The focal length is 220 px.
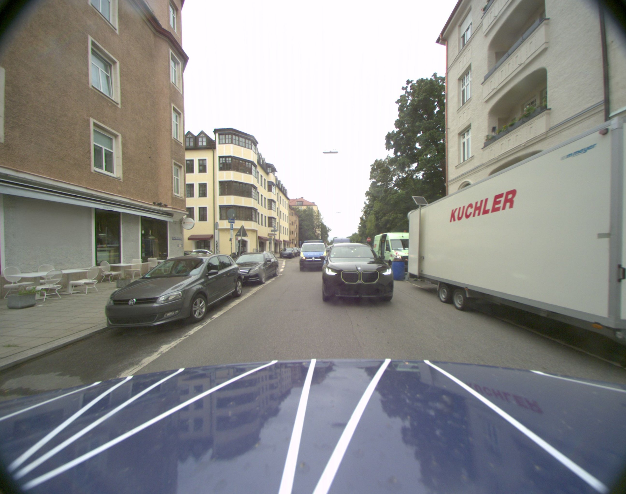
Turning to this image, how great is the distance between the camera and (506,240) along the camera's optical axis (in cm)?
379

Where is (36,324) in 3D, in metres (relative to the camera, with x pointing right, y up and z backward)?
(-6.30, -1.69, -4.98)

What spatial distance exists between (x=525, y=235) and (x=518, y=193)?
0.70 metres

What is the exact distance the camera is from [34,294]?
5.81 meters

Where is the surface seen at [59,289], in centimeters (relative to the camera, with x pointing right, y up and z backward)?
(-848, -133, -732)

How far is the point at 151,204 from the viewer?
12039 mm

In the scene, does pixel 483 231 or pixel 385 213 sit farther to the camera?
pixel 385 213

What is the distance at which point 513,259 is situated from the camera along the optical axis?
363cm

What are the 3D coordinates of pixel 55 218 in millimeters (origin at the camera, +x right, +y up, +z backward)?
(-9011, 1069, -7665)

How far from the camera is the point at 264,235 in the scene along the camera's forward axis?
36836 millimetres

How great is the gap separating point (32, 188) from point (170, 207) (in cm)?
585

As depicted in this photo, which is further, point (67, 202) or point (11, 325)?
point (67, 202)

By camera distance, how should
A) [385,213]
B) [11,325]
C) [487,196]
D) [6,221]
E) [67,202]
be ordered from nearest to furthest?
[487,196], [11,325], [6,221], [67,202], [385,213]

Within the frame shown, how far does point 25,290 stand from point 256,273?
698 cm

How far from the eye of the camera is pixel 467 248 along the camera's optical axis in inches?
191

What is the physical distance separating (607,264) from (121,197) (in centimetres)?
1473

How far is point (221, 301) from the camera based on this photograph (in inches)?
239

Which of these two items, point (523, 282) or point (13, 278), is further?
point (13, 278)

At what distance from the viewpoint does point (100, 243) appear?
998 centimetres

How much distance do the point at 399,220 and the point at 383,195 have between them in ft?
14.0

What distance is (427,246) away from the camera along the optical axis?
22.8 ft

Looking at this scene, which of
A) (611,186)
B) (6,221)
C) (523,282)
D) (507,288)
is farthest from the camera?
(6,221)

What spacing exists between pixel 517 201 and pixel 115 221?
14132mm
